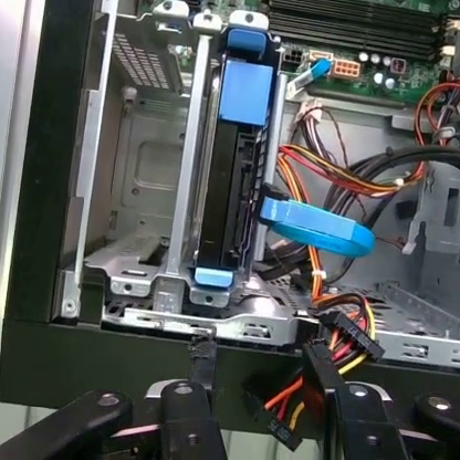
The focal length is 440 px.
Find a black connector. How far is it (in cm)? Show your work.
Location: (334, 319)
Edges: (324, 313), (383, 353)
Size in the image = √((383 - 324)² + (353 - 313)²) = 71 px
Physical size ≈ 2.7 cm
Distance = focal length · physical size / size in the image = 440 · 2.7 / 71 = 16.7 cm
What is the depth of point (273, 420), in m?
0.167
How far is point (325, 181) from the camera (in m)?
0.355
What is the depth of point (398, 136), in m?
0.359
